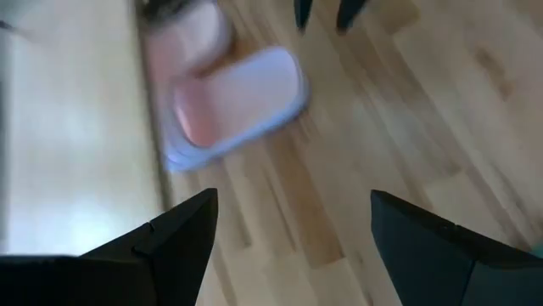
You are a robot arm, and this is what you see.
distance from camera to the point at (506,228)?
211 mm
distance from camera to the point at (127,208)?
195 mm
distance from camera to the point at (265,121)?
318 mm
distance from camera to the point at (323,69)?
297 mm
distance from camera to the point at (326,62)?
297 mm
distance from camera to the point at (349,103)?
279 mm
